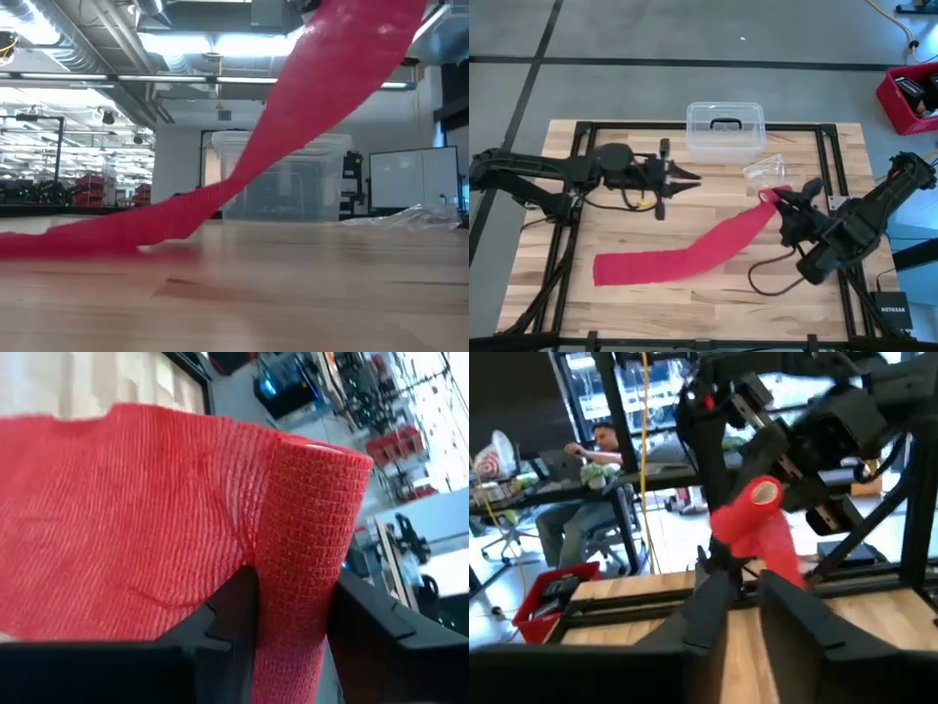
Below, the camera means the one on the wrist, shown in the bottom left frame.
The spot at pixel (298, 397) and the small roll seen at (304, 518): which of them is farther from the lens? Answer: The spot at pixel (298, 397).
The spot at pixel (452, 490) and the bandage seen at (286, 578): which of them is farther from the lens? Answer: The spot at pixel (452, 490).
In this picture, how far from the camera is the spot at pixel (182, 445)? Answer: 5.3 in.
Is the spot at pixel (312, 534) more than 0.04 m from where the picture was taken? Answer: Yes.
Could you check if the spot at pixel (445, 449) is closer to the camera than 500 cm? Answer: Yes.
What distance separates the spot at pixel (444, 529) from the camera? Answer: 131.3 in.
